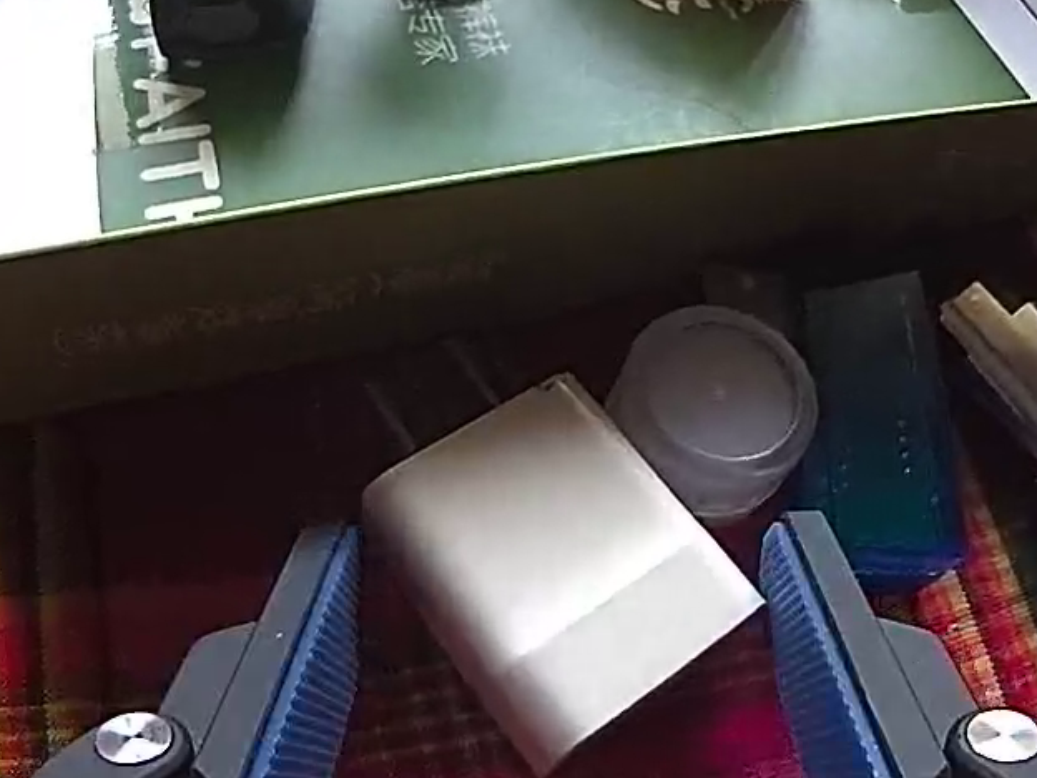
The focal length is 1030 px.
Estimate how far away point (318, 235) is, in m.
0.12
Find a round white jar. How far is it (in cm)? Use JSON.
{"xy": [717, 408], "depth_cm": 13.4}
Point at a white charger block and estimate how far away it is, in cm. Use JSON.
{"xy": [560, 584], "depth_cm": 11.3}
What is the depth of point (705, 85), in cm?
19.3
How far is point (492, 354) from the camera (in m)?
0.15
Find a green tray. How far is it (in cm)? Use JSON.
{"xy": [393, 291], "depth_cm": 13.5}
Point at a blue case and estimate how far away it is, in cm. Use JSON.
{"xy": [874, 418], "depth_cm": 14.1}
